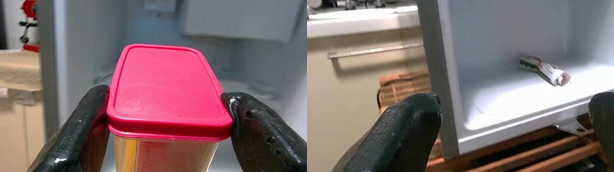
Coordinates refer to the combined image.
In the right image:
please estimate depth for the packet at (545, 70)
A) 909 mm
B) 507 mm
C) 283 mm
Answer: B) 507 mm
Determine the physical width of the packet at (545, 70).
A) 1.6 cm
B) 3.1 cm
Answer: B) 3.1 cm
